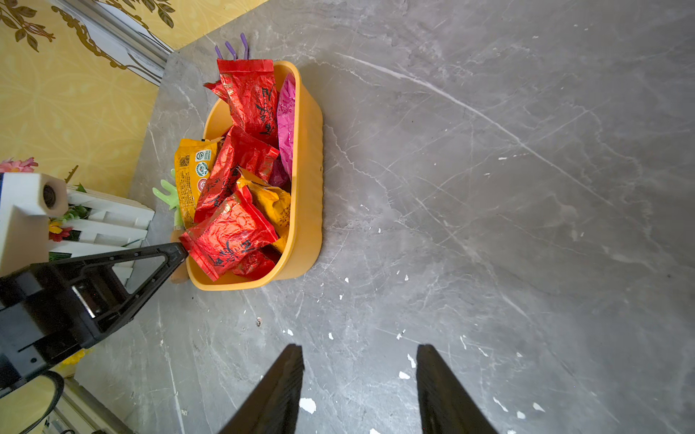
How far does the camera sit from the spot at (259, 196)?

The camera is 220 millimeters from the spot at (259, 196).

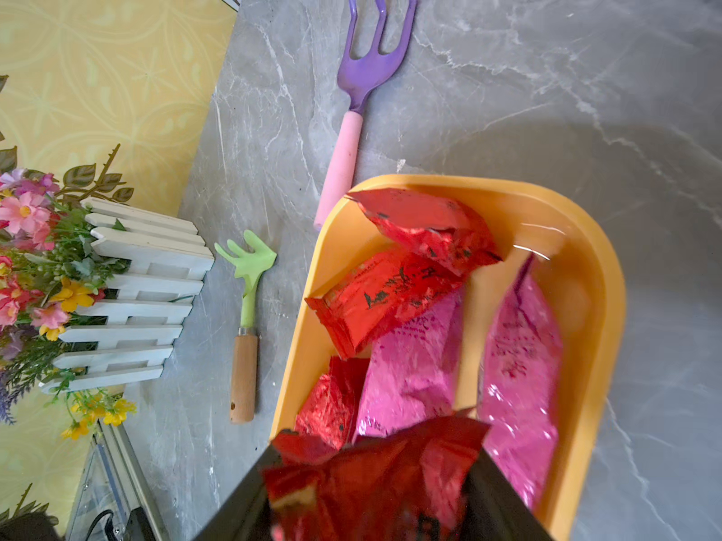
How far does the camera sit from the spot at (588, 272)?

The camera is 132 millimeters from the spot at (588, 272).

